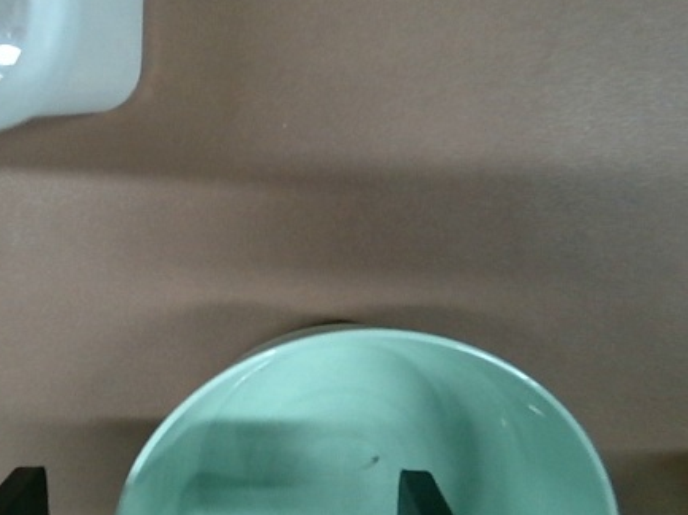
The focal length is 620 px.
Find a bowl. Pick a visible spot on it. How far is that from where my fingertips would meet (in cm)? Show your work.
Where the fingertips would meet: pixel (222, 508), depth ≈ 16.4 cm
Bowl: pixel (288, 509), depth ≈ 17.9 cm
Ahead = object depth - fingertip depth = 17.9 - 16.4 = 1.5 cm
Right of the fingertips ≈ 1.8 cm
Down from the fingertips ≈ 0.6 cm
Distance = sqrt(ahead^2 + right^2 + down^2) = sqrt(1.5^2 + 1.8^2 + 0.6^2) = 2.4 cm
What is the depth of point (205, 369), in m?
0.171
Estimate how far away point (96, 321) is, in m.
0.167
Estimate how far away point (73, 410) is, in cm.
17.2
